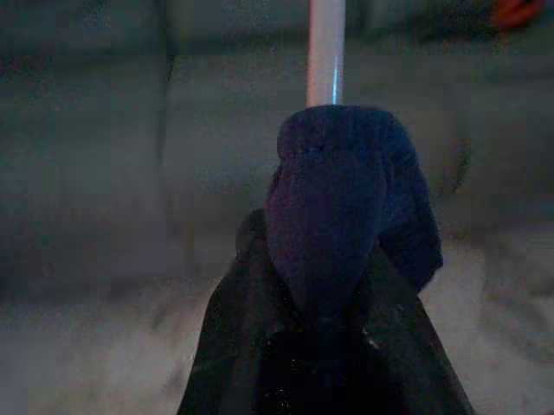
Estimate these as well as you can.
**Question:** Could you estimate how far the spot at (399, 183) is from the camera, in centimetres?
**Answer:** 7.8 cm.

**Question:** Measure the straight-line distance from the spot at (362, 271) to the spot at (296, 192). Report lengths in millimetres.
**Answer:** 18 mm.

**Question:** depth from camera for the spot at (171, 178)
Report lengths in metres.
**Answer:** 0.505 m.

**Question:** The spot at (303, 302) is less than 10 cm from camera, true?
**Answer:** Yes.

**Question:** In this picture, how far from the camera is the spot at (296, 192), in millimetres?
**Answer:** 63 mm.

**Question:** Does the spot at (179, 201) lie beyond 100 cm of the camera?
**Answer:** No.

